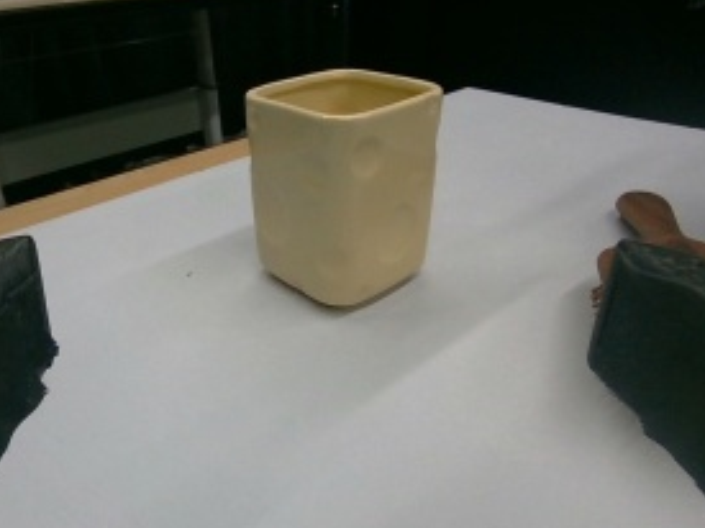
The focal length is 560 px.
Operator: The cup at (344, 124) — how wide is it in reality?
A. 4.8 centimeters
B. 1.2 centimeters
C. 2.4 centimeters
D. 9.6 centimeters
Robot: D
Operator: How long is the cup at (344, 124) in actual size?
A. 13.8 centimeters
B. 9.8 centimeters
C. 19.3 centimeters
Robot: A
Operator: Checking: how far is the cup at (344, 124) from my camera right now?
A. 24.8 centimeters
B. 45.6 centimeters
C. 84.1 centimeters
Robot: A
